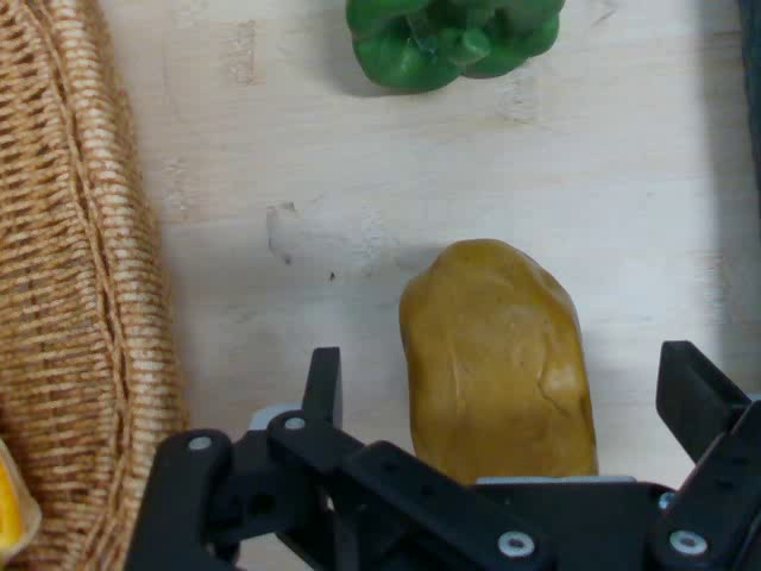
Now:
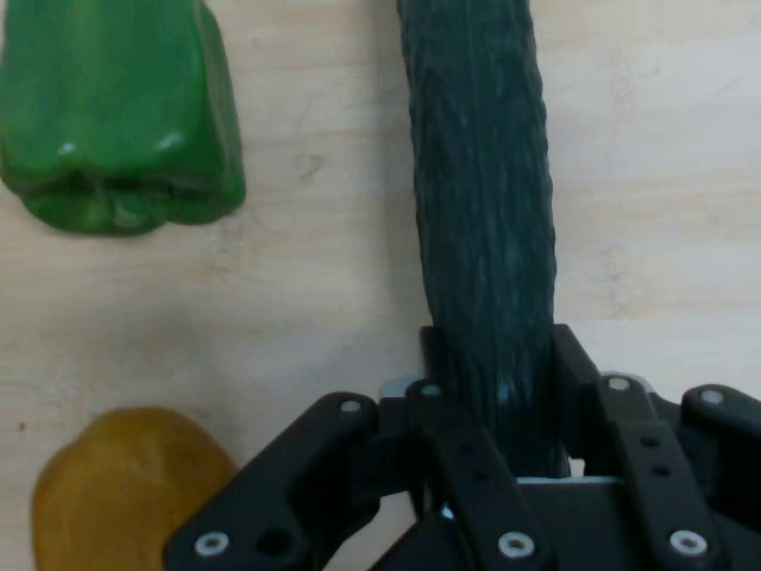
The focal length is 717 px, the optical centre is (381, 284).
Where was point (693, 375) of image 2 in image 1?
out of view
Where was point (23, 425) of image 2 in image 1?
[333, 274]
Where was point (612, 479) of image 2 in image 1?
on the gripper
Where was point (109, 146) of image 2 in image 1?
out of view
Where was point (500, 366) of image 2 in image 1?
out of view
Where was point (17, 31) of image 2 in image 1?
out of view
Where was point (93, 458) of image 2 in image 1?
[463, 275]
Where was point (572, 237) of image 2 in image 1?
out of view
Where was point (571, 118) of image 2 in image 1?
out of view
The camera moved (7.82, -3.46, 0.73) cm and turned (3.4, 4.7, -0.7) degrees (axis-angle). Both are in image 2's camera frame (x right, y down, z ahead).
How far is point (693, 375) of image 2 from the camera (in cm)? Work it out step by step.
Same point in image 1: out of view, so can't triangulate
Depth ≈ 22.3 cm
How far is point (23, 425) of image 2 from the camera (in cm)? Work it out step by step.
Same point in image 1: (333, 274)
Lens distortion: small
Without the rotation = (333, 274) rotated by (-3.4, -4.7, 0.7) degrees = (273, 316)
Shift in x = 273 − 23 = 250 px
Pixels from centre = 273 − 381 = -108 px
Depth = (focal length × move right − pixels from centre × move ahead) / shift = (717 × 7.82 − (-108) × 0.73) / 250 = (5606.94 − (-78.84)) / 250 = 5685.78 / 250 = 22.7 cm
